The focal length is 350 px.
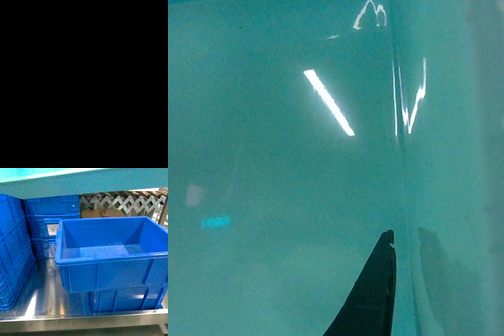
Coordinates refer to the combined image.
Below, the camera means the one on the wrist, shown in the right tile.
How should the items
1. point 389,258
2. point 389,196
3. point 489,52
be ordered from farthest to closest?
point 389,196
point 389,258
point 489,52

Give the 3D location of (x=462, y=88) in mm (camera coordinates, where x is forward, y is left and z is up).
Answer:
(61, -23, 14)

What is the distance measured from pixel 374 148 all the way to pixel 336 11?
0.055m

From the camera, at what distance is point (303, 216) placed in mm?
153

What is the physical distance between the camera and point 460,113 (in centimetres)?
6.2

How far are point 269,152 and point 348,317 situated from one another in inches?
3.80

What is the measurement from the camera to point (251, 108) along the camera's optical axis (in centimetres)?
15.1

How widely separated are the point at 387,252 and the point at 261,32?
10.5 centimetres

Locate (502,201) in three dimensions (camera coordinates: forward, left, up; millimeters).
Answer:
(50, -25, -5)

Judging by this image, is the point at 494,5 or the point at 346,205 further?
the point at 346,205

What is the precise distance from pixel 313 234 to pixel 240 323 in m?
0.057

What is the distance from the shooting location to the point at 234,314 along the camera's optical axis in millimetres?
165

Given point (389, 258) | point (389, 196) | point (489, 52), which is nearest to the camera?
point (489, 52)

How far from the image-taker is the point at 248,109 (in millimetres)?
151

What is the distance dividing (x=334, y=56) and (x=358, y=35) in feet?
0.041

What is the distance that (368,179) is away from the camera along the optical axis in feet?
0.466

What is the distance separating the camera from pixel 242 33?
0.145 meters

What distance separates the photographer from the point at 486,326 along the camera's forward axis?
5.4cm

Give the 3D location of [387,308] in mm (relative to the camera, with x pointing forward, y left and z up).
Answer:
(72, -11, -30)

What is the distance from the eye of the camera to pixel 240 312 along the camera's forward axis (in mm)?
165

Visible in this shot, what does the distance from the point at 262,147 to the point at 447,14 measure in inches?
4.16

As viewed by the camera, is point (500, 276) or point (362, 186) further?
point (362, 186)

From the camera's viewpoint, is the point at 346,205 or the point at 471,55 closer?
the point at 471,55
